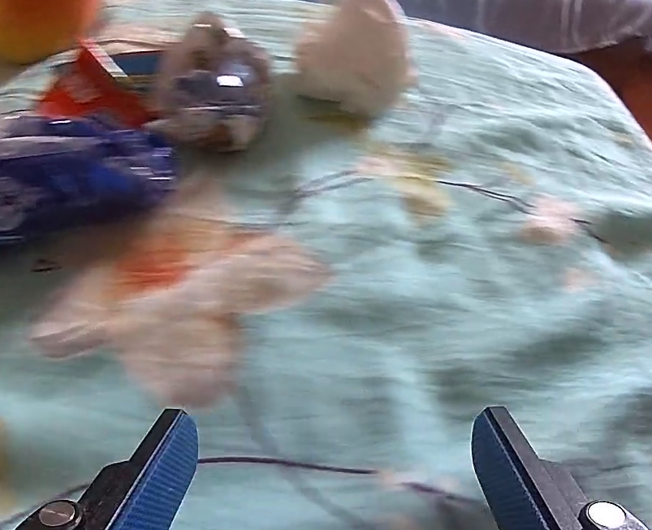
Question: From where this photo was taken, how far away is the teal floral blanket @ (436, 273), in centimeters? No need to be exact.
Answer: 19

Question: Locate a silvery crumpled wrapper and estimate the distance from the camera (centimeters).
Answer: (217, 86), 21cm

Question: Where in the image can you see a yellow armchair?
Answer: not visible

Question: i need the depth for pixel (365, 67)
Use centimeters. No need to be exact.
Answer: 24

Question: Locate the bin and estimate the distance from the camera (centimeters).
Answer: not in view

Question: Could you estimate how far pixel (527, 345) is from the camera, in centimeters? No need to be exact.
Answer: 17

